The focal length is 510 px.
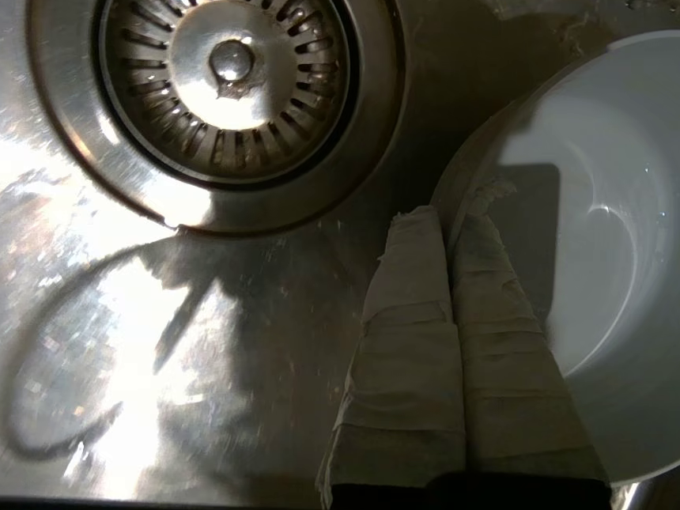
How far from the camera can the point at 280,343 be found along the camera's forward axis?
0.21 m

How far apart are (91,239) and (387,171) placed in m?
0.11

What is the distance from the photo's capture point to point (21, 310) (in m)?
0.19

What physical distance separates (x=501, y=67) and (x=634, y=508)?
24.4 centimetres

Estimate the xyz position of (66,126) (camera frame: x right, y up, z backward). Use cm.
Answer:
(-9.2, 4.4, -18.2)

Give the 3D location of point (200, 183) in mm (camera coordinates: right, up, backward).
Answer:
(-50, 26, -189)

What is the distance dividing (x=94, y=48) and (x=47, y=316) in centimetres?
9.4

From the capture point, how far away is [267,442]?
21.5cm

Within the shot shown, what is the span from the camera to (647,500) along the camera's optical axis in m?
0.25

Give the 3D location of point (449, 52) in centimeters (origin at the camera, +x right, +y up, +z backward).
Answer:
(4.2, 7.7, -19.0)

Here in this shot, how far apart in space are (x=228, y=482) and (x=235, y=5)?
0.18 meters

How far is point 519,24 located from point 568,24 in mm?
22

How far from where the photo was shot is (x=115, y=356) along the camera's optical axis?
198 millimetres

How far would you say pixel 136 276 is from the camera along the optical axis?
19.3 centimetres

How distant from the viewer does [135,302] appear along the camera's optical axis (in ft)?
0.64

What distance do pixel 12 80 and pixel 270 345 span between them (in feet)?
0.41

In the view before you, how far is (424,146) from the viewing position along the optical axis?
198mm

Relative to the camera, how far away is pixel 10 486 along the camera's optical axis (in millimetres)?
199
